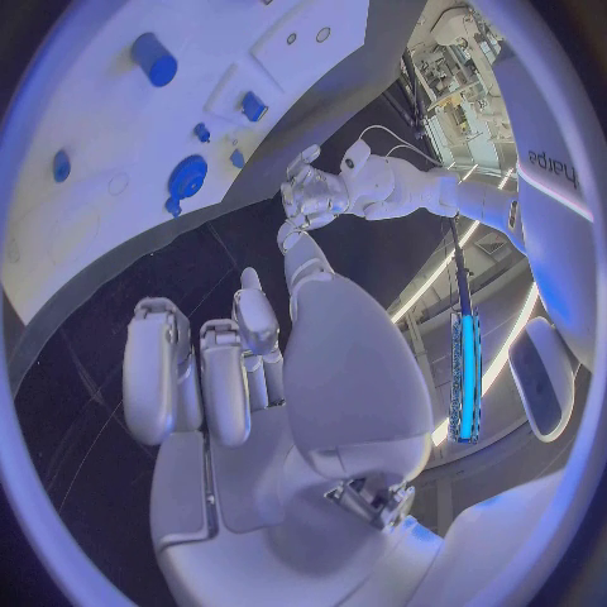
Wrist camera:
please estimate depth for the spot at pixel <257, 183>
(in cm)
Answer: Around 45.1cm
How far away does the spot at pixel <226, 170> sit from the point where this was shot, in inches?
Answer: Around 10.2in
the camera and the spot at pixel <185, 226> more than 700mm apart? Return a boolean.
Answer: False
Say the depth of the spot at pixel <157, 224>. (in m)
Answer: Around 0.201m
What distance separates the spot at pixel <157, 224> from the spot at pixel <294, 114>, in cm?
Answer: Around 29.1cm
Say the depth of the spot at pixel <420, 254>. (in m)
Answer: Around 1.180m
